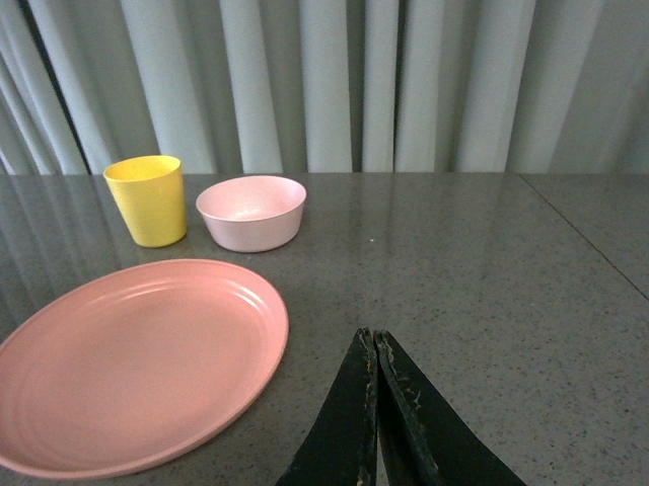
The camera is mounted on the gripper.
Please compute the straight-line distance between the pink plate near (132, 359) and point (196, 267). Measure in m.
0.100 m
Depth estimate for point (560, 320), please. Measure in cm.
33.9 cm
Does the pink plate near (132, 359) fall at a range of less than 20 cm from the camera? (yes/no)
no
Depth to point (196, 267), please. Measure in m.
0.372 m
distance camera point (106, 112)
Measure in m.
0.620 m
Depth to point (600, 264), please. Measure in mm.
412 mm
